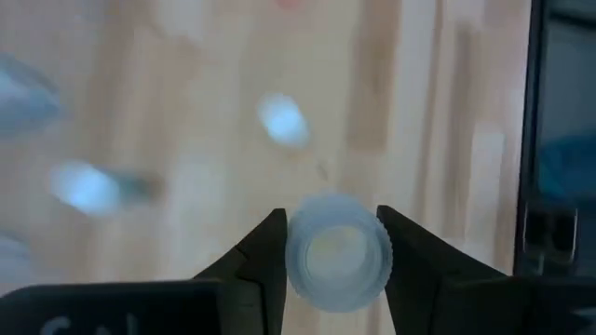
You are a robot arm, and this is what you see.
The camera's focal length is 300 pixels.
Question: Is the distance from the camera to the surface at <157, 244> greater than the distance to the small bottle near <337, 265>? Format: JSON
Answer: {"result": true}

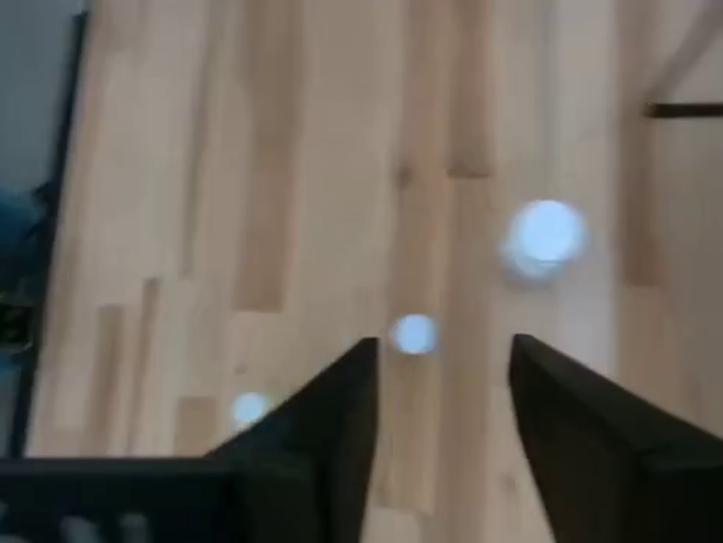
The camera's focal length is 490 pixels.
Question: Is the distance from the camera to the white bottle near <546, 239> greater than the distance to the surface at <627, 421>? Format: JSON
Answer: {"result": true}

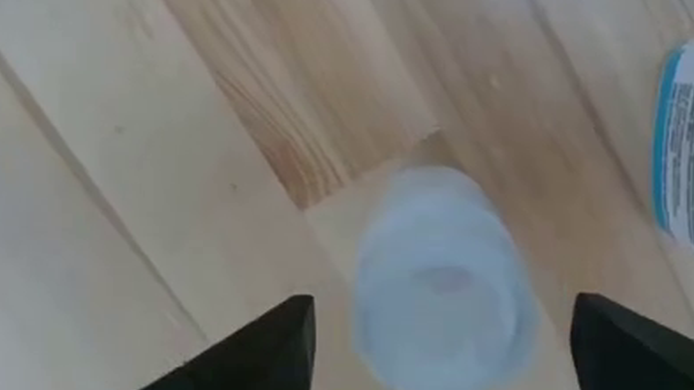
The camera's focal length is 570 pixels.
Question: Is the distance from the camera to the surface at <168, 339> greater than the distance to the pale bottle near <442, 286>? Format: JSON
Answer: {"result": true}

